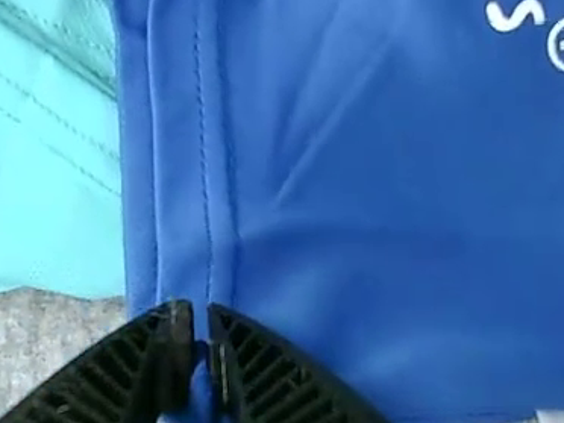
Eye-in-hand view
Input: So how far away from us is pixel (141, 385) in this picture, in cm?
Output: About 10.5 centimeters
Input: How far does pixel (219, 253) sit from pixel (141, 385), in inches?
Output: About 1.7 inches
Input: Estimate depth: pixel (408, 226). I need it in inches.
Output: About 5.9 inches
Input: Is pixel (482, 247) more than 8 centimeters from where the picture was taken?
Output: Yes
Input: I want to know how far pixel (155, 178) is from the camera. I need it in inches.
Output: About 5.7 inches
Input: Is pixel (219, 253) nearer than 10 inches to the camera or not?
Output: Yes
